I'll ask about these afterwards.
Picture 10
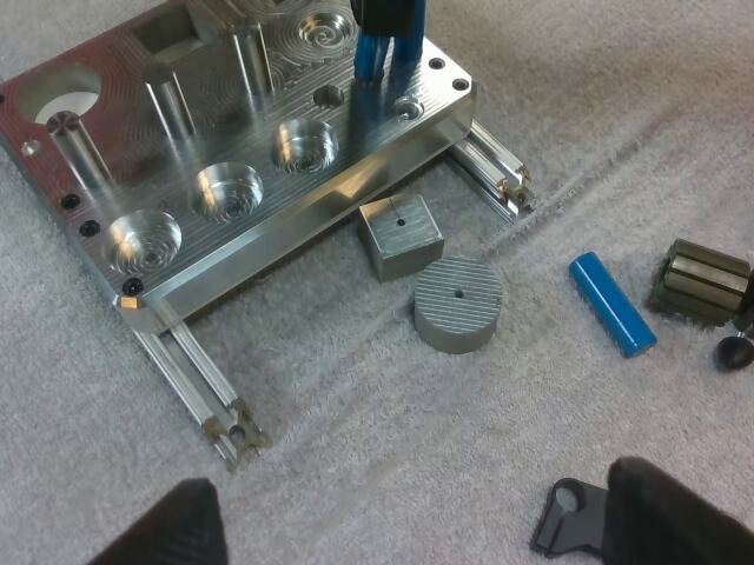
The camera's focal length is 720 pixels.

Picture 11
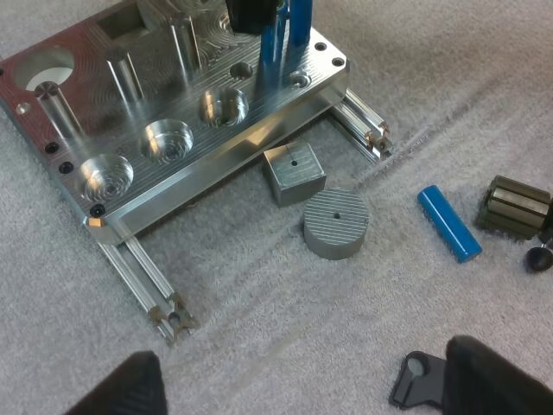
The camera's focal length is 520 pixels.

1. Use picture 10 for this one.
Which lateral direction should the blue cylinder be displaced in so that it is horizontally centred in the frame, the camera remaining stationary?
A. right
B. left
B
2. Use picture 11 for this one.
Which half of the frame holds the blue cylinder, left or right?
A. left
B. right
B
